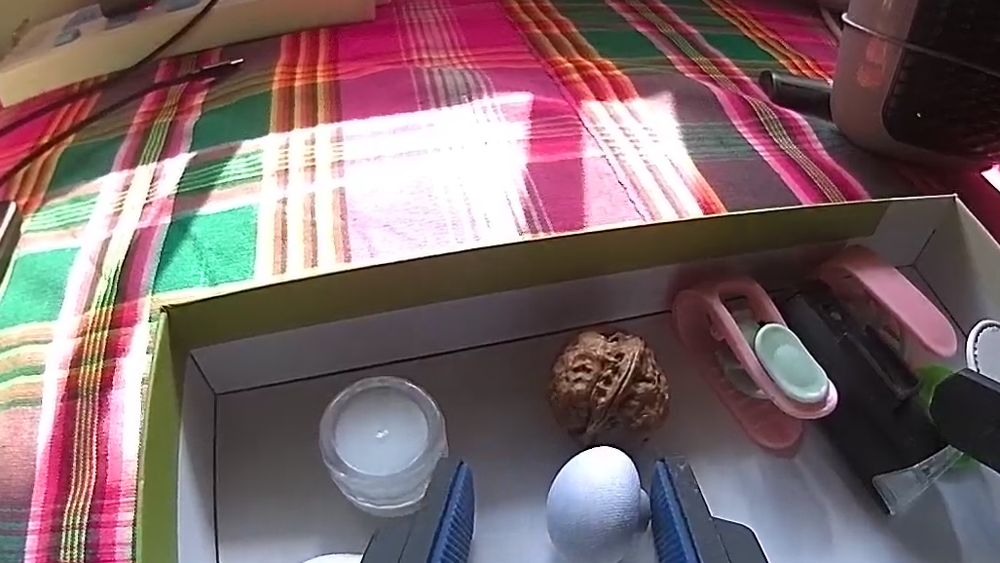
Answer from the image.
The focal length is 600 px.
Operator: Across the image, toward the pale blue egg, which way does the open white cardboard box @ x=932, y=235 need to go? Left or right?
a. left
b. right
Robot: a. left
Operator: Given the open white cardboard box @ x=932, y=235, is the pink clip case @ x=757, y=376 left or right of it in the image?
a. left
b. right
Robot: a. left
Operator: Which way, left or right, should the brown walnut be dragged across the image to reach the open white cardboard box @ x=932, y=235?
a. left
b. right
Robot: b. right
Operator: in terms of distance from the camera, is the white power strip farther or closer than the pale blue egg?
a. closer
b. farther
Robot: b. farther
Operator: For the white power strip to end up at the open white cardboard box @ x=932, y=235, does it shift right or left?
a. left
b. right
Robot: b. right
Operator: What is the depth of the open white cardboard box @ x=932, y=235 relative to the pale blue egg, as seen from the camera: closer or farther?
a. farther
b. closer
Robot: a. farther
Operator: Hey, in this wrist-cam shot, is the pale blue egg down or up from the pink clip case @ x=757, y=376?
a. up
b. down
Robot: b. down
